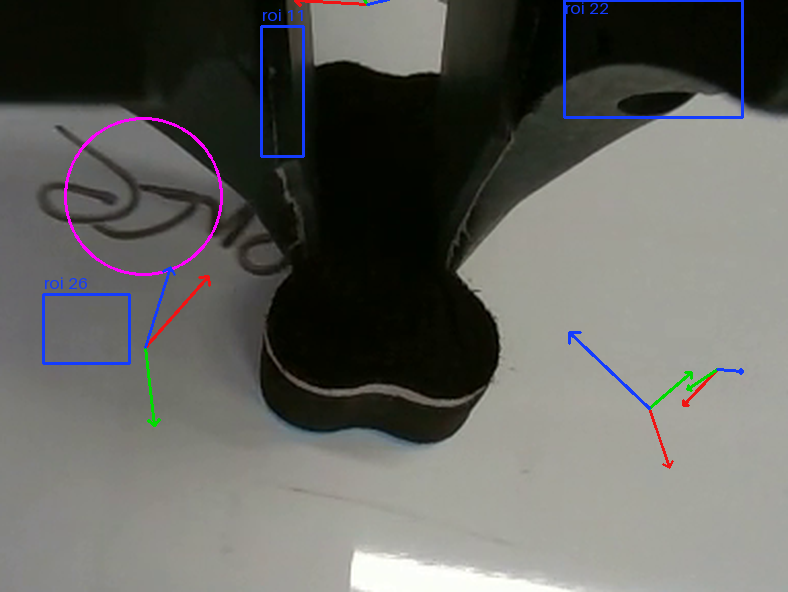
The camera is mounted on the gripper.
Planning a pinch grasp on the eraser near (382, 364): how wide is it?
3.9 cm
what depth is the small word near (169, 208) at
16.5 cm
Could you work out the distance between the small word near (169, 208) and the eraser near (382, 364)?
6.2 cm
